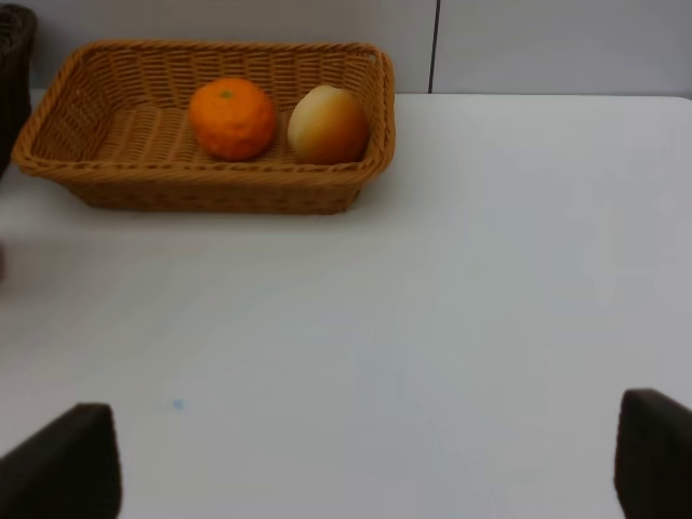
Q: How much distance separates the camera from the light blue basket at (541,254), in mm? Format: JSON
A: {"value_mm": null}
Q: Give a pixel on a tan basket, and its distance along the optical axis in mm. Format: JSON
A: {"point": [217, 194], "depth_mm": 528}
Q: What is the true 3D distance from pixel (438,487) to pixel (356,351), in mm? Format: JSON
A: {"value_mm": 109}
